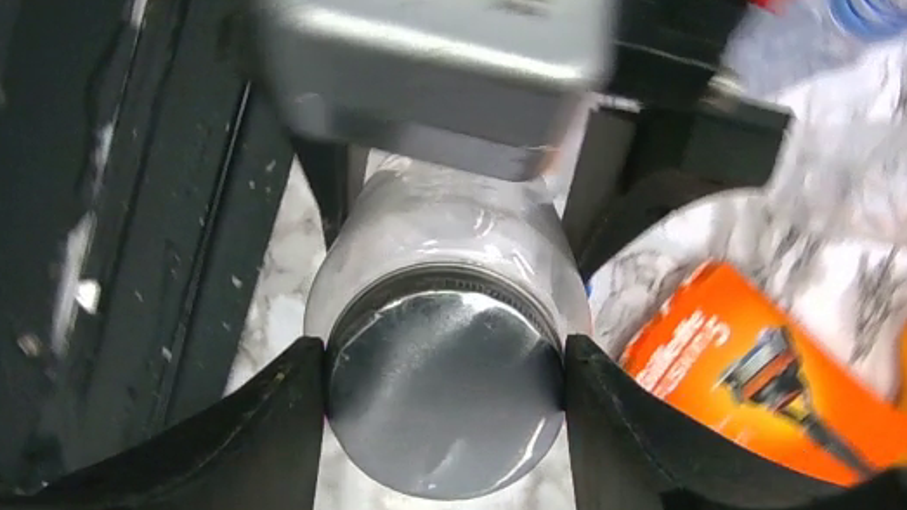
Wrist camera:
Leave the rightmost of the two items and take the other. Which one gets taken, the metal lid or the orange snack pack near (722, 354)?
the metal lid
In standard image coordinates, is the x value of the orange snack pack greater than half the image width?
yes
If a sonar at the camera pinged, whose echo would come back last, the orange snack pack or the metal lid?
the orange snack pack
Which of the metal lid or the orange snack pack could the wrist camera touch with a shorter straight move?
the metal lid
